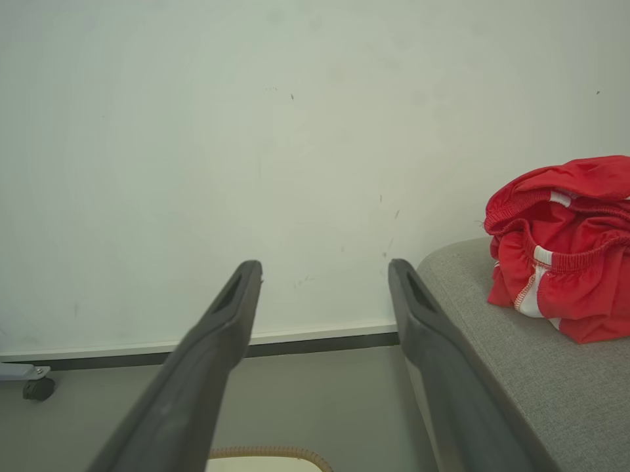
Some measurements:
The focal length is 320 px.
Which has the larger distance to the camera, the spot at pixel (428,267) or the spot at pixel (495,206)? The spot at pixel (428,267).
The spot at pixel (346,115) and the spot at pixel (537,242): which one is nearer to the camera? The spot at pixel (537,242).
Depth to the spot at pixel (365,37), please. Measure in cm. 53.8 cm.
